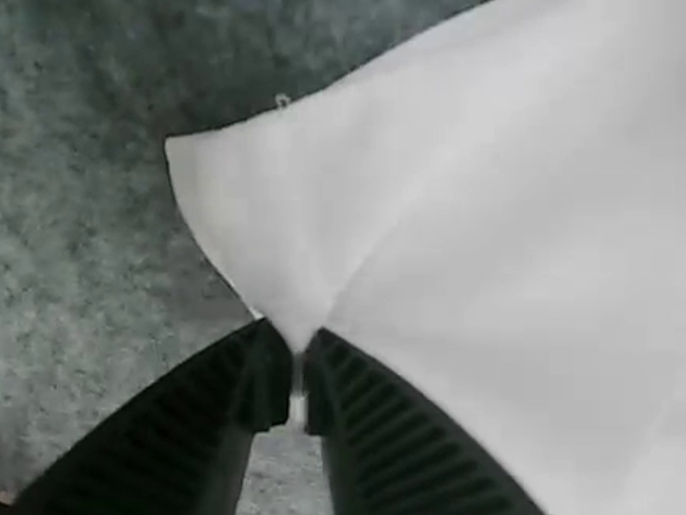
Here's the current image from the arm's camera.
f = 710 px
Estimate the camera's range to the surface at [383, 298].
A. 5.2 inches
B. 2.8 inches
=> A.
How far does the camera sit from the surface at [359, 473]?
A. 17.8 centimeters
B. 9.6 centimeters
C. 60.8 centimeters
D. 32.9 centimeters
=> B.
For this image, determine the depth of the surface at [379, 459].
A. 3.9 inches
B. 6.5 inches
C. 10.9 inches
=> A.
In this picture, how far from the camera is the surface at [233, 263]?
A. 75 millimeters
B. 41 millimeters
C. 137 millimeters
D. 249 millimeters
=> C.
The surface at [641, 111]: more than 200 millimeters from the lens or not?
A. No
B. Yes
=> A.
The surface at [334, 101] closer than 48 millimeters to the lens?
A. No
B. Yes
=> A.
